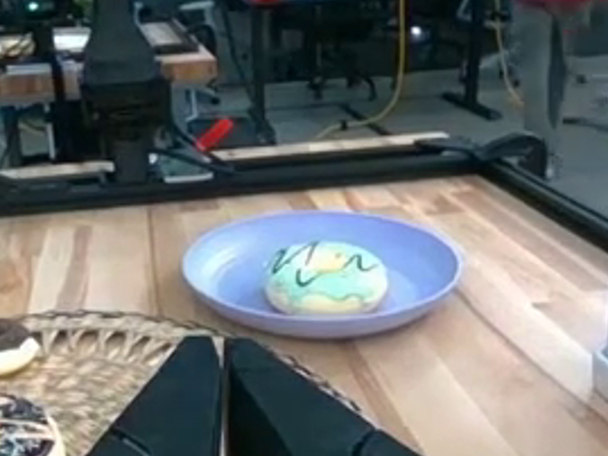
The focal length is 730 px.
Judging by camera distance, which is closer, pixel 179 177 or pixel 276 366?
pixel 276 366

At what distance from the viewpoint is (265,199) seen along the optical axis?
2.467ft

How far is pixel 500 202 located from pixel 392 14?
11.695ft

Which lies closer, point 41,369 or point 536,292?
point 41,369

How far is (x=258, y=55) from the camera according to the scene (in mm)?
3836

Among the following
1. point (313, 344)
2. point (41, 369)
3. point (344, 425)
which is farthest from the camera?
point (313, 344)

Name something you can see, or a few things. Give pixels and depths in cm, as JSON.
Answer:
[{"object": "lavender plate", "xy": [211, 267], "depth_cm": 55.8}, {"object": "white-green donut", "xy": [324, 274], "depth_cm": 50.3}]

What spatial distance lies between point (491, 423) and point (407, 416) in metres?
0.042

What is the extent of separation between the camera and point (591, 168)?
11.148 feet

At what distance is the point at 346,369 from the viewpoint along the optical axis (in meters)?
0.449

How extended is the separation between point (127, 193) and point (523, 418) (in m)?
0.462

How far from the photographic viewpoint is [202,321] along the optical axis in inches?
19.82

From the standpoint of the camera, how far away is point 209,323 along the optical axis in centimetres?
49.9

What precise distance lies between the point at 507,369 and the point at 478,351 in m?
0.024

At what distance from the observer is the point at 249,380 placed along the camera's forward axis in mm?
89

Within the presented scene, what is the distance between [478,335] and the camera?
0.494 metres

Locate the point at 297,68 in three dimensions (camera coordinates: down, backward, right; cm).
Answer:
(-90.2, -426.5, -5.7)

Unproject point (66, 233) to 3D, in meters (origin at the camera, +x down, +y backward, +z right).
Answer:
(0.005, -0.665, -0.223)
